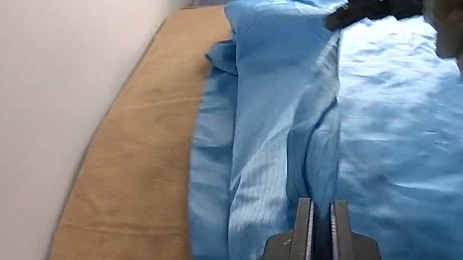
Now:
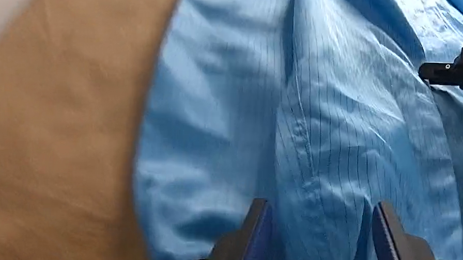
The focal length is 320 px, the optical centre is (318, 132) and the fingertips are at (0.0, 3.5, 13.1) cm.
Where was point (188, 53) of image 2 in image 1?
[211, 198]
